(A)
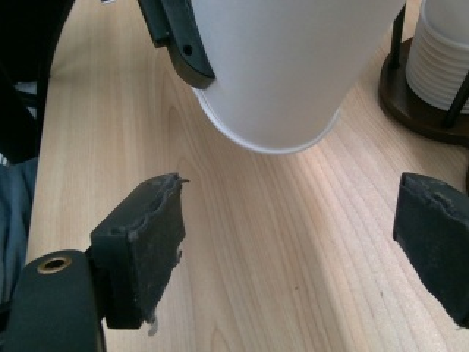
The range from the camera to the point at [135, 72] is 13 in.
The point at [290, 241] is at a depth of 8 in.
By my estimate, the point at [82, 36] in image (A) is 15 in from the camera.
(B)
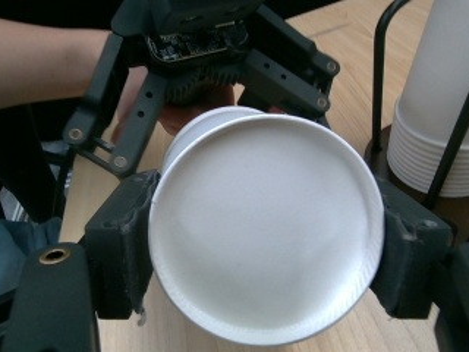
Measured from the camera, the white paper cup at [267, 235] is 3 in away.
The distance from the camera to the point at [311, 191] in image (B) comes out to 3 in.
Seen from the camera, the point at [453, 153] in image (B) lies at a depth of 7 in.
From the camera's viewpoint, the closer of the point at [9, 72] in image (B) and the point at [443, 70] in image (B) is the point at [443, 70] in image (B).
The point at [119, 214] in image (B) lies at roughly 3 in from the camera.
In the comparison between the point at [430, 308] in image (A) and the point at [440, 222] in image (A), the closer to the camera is the point at [440, 222] in image (A).
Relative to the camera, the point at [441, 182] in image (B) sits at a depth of 8 in.
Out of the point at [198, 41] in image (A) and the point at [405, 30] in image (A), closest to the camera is the point at [198, 41] in image (A).
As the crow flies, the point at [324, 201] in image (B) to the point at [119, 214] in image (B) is 2 in.
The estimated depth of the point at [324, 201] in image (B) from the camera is 3 in.
